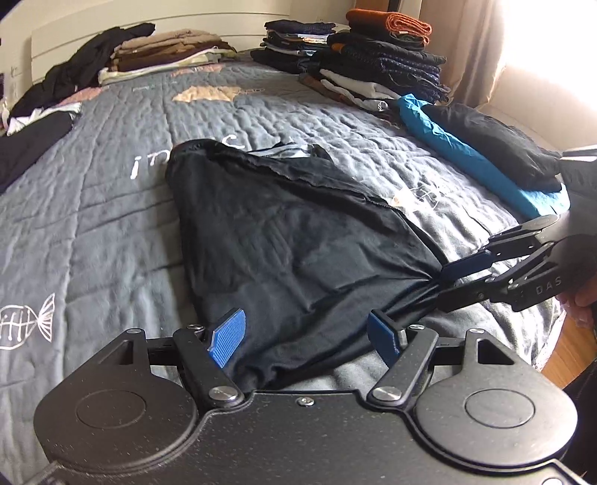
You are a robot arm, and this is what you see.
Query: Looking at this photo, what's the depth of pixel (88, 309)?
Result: 8 inches
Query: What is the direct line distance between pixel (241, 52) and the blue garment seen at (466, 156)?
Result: 60 inches
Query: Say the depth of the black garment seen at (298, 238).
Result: 10 inches
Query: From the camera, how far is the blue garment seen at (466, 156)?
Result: 18 inches
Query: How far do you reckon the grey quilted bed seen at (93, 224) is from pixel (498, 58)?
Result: 63 inches
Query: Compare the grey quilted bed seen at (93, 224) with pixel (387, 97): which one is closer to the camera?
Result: the grey quilted bed seen at (93, 224)
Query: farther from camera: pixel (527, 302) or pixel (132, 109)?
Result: pixel (132, 109)
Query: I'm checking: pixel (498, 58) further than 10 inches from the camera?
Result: yep
